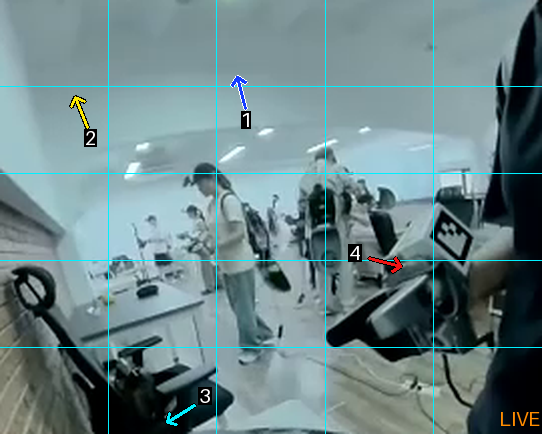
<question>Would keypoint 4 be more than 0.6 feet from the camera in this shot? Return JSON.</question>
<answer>{"result": true}</answer>
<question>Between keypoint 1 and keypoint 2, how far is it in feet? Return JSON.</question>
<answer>{"result_ft": 5.1}</answer>
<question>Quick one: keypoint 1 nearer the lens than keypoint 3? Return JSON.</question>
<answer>{"result": false}</answer>
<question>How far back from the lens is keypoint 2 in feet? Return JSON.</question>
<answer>{"result_ft": 8.2}</answer>
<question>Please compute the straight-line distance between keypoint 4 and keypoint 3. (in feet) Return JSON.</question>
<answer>{"result_ft": 3.3}</answer>
